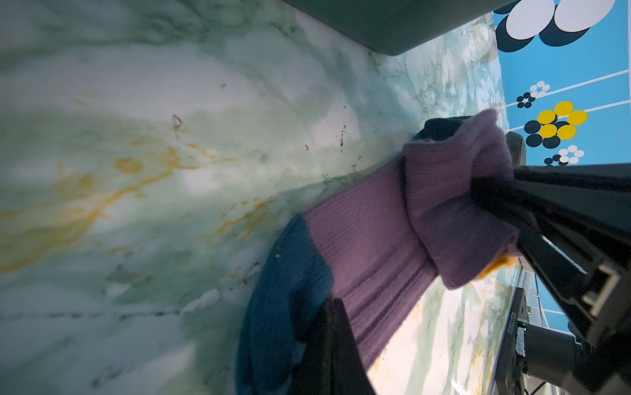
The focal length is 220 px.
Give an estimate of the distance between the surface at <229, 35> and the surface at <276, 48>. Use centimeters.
2.0 cm
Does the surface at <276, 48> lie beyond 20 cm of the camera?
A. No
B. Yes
A.
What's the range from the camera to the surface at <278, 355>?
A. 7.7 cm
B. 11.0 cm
A.
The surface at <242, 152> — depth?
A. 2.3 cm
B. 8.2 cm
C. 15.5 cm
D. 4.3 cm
B.
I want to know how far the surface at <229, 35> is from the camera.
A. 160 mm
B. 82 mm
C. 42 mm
B.
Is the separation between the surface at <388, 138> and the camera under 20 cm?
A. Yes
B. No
A.
